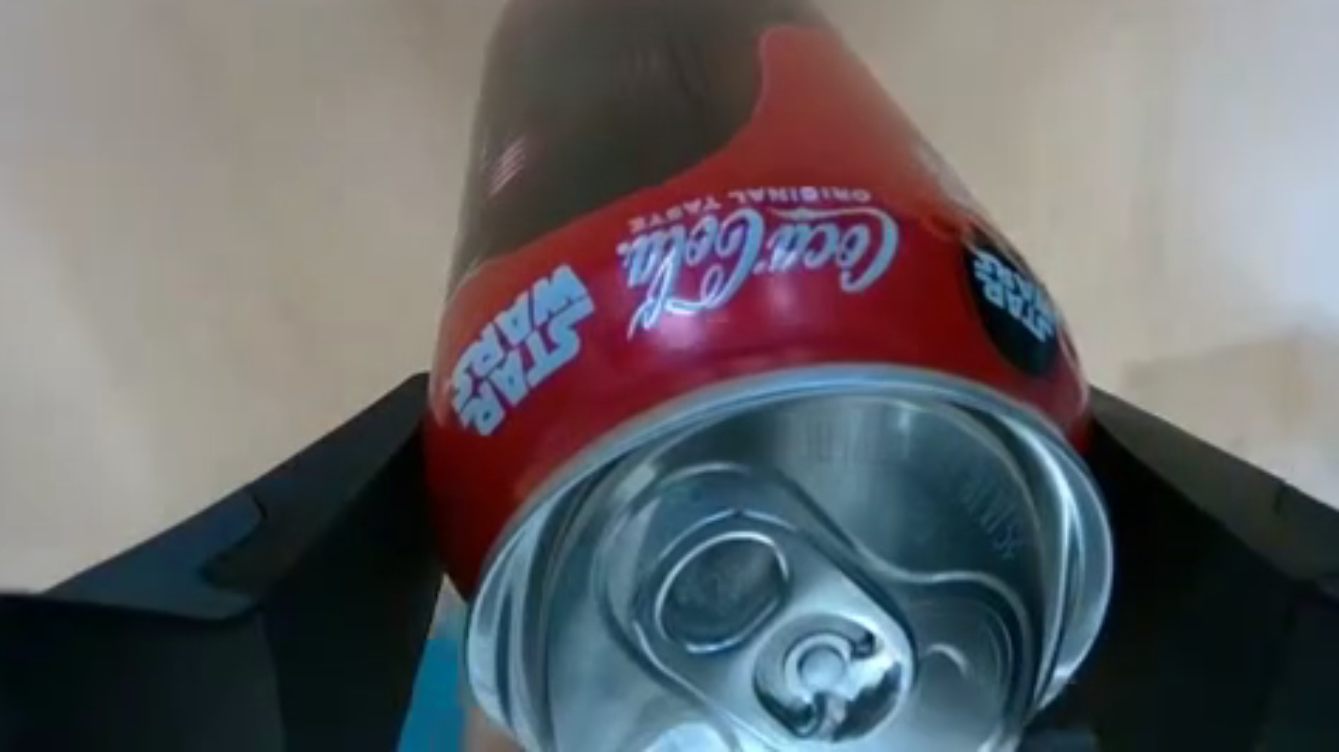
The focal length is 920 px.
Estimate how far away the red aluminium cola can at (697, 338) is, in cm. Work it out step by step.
Physical size ≈ 5.6 cm
Edges: (438, 341), (1062, 335)
Size in the image = √((1062 - 438)² + (341 - 335)²) = 624 px
Depth = focal length · physical size / size in the image = 920 · 5.6 / 624 = 8.3 cm
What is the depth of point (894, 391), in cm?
7.1
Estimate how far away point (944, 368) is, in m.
0.07
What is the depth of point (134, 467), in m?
0.22
